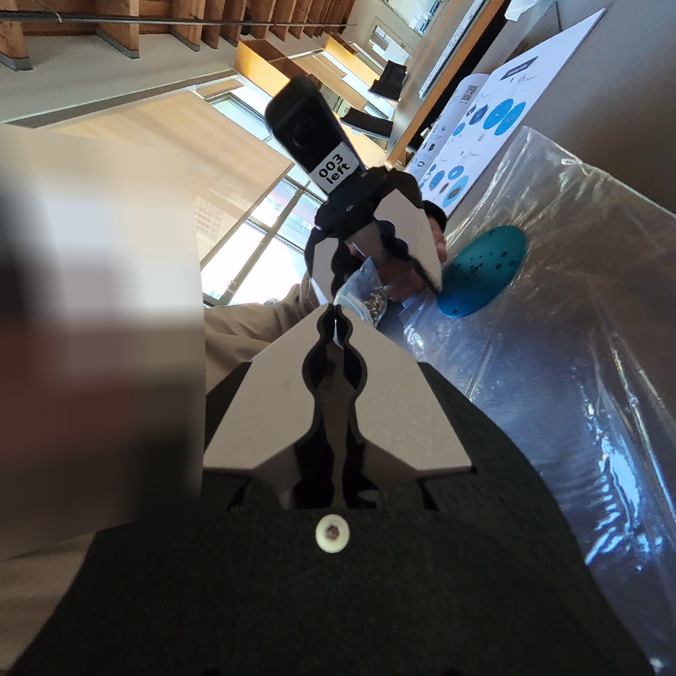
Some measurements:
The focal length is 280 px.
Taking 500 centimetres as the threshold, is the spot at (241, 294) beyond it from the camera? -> no
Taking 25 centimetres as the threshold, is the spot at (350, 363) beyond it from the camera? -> no
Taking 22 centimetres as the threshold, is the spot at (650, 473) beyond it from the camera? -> no
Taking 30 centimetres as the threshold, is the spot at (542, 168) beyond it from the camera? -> no
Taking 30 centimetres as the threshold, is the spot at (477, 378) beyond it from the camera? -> no
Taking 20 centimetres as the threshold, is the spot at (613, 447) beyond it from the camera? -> no
